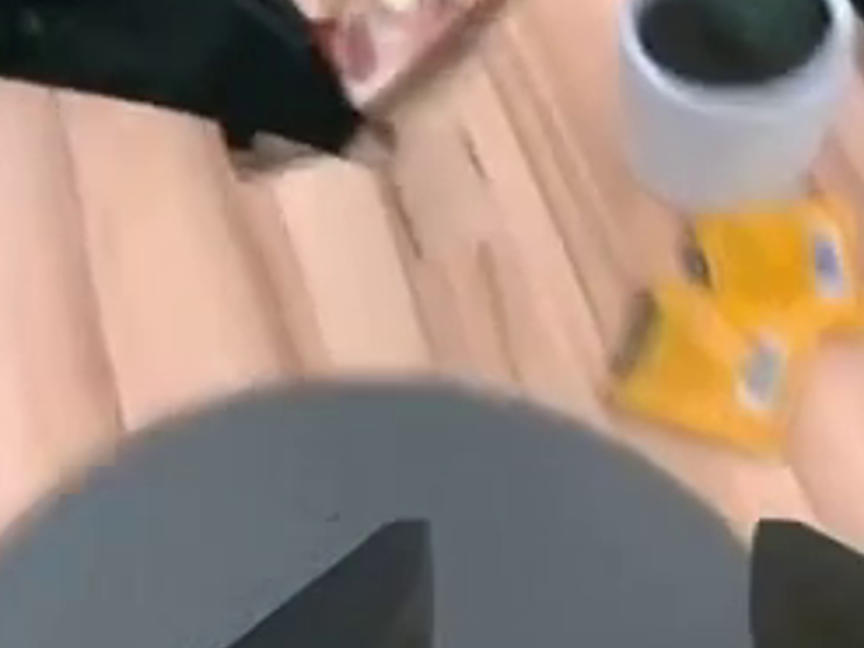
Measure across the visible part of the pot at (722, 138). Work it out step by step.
Physical size: about 9.0 cm
Opposite edges: (624, 92), (848, 87)
Apparent size = sqrt((848 - 624)^2 + (92 - 87)^2) = 224 px
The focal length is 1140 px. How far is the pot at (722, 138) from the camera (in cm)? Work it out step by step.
Depth = focal length * physical size / apparent size = 1140 * 9.0 / 224 = 45.8 cm
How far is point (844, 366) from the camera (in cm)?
46.7
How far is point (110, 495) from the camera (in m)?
0.465
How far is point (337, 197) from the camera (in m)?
0.527
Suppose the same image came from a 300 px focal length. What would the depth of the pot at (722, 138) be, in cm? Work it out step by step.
Depth = focal length * physical size / apparent size = 300 * 9.0 / 224 = 12.1 cm
